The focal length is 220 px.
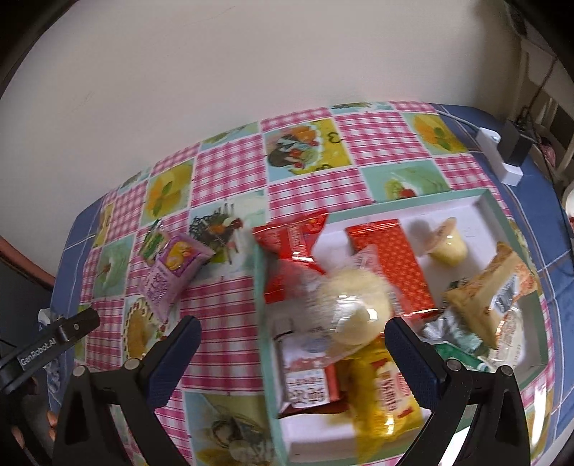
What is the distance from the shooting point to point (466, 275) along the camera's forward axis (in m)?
0.18

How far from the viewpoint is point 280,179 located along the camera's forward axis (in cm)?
28.7

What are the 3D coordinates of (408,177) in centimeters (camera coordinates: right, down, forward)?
(15.4, -9.9, 24.9)

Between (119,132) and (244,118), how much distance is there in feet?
0.90

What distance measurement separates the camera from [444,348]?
118mm

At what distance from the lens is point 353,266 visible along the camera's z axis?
160mm

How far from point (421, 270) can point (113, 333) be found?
413mm

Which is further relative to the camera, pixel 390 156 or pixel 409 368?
pixel 390 156

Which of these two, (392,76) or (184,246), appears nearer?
(184,246)

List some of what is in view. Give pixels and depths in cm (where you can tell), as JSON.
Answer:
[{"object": "purple packet", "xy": [172, 272], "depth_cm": 22.2}, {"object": "small green-labelled packet", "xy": [154, 242], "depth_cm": 26.7}, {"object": "black plug", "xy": [506, 153]}, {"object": "teal-rimmed white tray", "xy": [259, 305], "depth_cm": 19.2}, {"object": "jelly cup", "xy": [448, 244], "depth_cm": 16.7}]

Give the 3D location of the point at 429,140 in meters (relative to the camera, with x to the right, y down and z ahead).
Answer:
(0.225, -0.182, 0.272)

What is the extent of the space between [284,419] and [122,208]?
47.7 centimetres

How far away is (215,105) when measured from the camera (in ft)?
1.03

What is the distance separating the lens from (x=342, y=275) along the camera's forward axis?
6.09 inches

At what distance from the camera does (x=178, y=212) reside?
30.8cm

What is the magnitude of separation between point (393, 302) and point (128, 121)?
0.52m

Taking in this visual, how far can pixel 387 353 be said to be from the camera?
0.13 m

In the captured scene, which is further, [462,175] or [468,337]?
[462,175]
